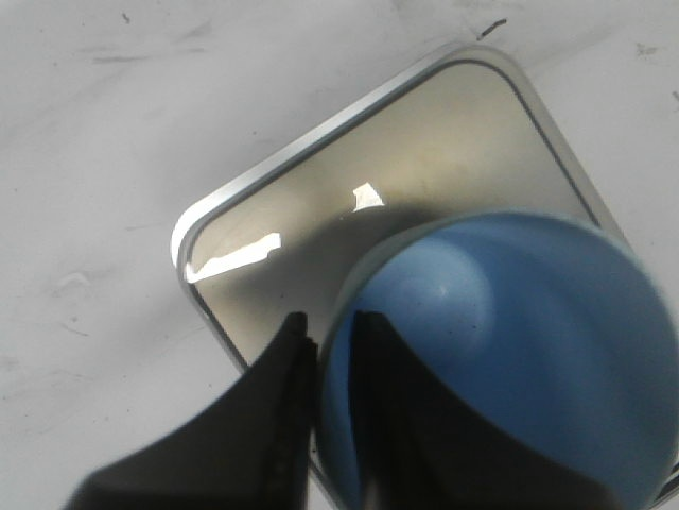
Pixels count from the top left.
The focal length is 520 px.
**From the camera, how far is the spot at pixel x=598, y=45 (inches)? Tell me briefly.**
Depth: 8.8 inches.

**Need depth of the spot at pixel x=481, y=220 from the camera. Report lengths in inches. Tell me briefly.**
It's about 6.4 inches away.

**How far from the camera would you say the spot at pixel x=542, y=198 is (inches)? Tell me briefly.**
Roughly 7.3 inches.

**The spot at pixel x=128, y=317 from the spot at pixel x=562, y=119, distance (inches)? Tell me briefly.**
Estimated: 7.9 inches.

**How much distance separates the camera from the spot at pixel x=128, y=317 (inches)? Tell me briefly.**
8.5 inches, roughly.

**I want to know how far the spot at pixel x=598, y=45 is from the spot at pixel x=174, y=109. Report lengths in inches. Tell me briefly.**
Around 7.1 inches.

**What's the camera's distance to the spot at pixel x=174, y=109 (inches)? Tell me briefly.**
About 8.4 inches.

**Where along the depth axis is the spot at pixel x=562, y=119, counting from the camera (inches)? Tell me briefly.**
8.8 inches.

